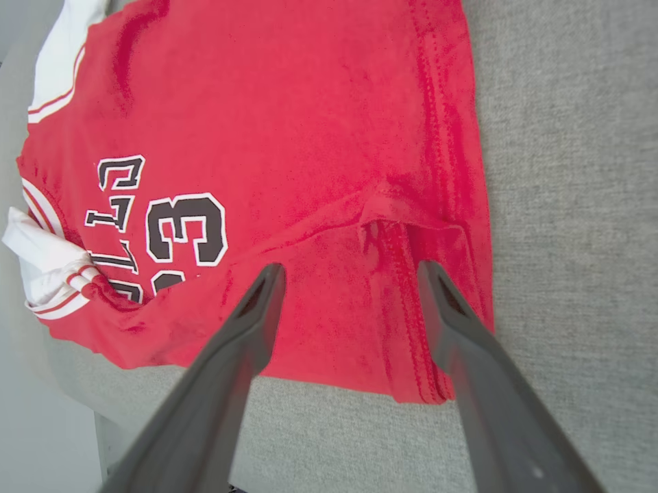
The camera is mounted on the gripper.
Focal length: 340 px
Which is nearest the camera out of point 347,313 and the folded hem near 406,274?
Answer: the folded hem near 406,274
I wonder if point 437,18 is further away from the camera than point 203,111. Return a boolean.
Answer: false
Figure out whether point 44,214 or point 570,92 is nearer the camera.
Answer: point 570,92
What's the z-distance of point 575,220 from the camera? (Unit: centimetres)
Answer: 11.4 cm
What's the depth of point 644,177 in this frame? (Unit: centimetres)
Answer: 10.3 cm
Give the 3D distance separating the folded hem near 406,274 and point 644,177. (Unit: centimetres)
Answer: 8.4 cm
